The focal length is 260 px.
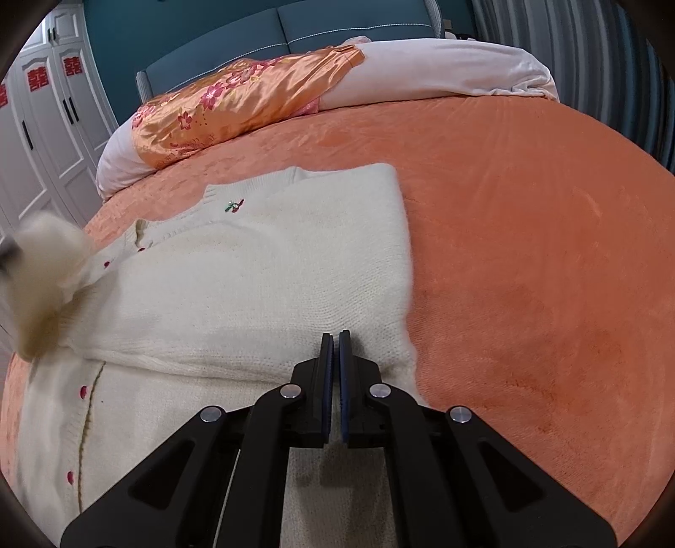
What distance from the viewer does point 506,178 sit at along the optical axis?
0.220 meters

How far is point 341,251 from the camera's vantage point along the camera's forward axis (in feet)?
0.532

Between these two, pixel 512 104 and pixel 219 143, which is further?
pixel 219 143

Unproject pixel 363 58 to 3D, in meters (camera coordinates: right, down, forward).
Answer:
(0.062, -0.534, 0.478)

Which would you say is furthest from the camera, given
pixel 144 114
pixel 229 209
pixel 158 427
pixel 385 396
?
pixel 144 114

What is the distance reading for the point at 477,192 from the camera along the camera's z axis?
210 millimetres

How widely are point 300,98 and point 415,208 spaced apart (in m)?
0.545

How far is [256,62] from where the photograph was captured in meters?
0.544

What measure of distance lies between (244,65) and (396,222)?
0.757 metres

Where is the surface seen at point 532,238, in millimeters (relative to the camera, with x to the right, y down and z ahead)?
(151, -27, 158)

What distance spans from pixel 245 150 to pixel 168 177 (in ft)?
0.887

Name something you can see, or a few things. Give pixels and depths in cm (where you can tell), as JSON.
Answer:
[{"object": "white duvet roll", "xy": [443, 68], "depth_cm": 49.3}, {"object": "cream knit cardigan", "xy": [262, 269], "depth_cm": 16.9}, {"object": "teal headboard", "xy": [295, 25]}, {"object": "orange floral satin pillow", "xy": [240, 105], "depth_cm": 55.9}, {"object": "orange bedspread", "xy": [527, 235], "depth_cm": 16.2}]

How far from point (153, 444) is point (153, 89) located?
1.955 metres

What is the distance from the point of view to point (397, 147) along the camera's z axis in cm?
31.3

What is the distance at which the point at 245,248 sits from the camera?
0.188 m

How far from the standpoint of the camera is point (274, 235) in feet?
0.620

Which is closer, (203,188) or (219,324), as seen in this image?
(219,324)

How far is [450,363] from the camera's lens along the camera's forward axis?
0.385 ft
